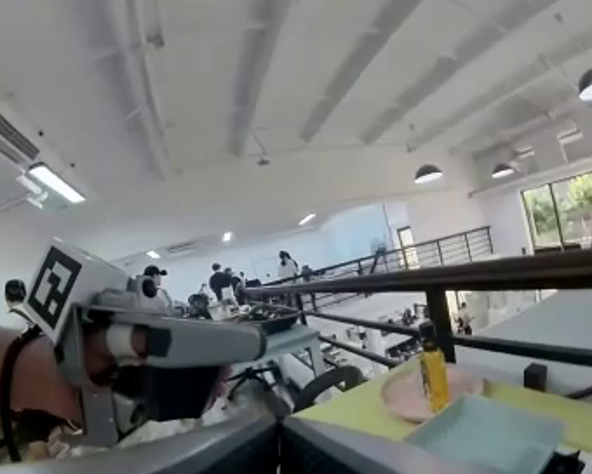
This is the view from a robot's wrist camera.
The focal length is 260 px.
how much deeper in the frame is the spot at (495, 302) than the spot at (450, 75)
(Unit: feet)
9.1 feet
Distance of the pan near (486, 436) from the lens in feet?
0.8 feet
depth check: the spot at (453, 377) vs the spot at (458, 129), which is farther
the spot at (458, 129)
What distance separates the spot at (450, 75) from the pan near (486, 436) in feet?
16.9 feet
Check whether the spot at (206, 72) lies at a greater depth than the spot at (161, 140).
no
